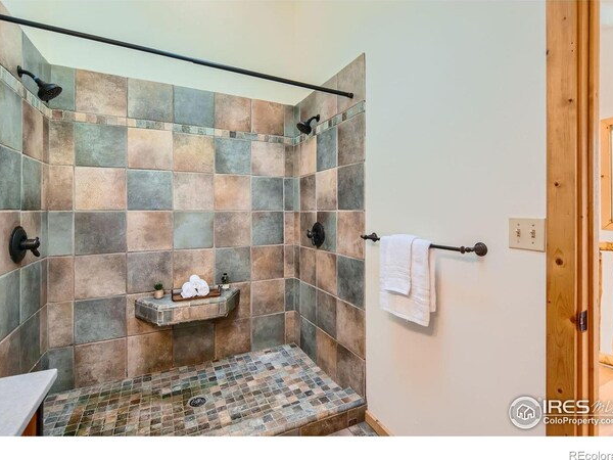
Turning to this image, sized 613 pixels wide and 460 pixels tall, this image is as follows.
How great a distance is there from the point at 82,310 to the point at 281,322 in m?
1.43

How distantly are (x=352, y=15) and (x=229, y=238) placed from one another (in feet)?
5.77

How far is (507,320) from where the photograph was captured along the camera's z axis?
1.06m

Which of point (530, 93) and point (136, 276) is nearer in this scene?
point (530, 93)

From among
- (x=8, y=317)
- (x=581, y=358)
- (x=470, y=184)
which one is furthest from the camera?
(x=8, y=317)

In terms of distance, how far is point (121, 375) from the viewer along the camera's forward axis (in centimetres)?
204

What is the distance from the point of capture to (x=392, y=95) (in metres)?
1.54

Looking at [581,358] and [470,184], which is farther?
[470,184]

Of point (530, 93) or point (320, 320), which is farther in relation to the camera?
point (320, 320)

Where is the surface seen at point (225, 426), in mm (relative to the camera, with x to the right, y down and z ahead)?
(-441, 1069, 1590)

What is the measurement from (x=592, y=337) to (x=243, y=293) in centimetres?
206

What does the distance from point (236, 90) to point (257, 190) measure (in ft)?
2.69

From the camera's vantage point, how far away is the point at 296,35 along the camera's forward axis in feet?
8.61

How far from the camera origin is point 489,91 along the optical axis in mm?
1093

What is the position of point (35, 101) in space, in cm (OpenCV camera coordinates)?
(-155, -74, 168)

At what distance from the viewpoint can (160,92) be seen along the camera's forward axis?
210 cm

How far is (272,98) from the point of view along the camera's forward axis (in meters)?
2.48

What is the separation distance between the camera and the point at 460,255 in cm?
121

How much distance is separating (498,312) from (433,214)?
0.47 metres

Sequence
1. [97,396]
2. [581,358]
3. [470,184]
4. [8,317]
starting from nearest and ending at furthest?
[581,358]
[470,184]
[8,317]
[97,396]

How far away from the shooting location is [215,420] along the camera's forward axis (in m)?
1.64

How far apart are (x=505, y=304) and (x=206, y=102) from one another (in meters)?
2.26

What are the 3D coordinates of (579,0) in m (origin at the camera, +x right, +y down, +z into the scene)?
(0.82, -0.69, 0.87)
